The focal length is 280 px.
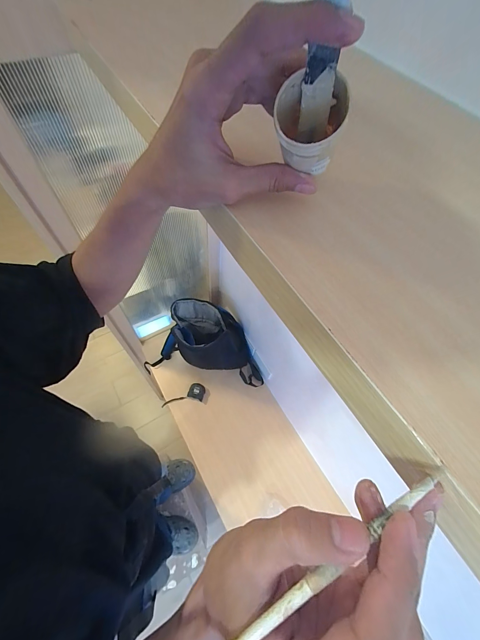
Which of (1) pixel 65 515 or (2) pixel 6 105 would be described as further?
(2) pixel 6 105

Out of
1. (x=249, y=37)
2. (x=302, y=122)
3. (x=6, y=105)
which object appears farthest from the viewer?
(x=6, y=105)

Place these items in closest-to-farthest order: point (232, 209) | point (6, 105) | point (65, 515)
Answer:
1. point (232, 209)
2. point (65, 515)
3. point (6, 105)

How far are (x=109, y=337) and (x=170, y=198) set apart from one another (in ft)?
6.444

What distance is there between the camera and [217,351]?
1.157m

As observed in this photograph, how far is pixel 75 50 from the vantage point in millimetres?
376

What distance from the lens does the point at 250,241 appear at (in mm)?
192

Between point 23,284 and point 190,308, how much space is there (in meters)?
0.819

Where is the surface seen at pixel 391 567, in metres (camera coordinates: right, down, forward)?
(0.058, 0.096, 0.110)

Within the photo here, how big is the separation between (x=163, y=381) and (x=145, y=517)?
78.0cm

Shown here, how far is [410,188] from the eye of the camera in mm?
224

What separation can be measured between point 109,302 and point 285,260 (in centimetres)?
25.3

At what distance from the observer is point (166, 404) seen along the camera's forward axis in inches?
44.25

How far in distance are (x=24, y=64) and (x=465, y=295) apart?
60.3 cm

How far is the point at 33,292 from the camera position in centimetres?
29.3

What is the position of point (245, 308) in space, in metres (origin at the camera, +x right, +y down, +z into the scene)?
(0.022, -0.049, 1.138)

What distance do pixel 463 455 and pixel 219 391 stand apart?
3.531 ft

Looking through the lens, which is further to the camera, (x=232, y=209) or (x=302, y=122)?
(x=232, y=209)

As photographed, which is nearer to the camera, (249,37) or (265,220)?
(249,37)

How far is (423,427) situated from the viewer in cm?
13.8

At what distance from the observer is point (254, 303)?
3.634 feet

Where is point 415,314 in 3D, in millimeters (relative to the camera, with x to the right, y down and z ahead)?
(106, -4, 167)

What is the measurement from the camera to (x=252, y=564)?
133 millimetres
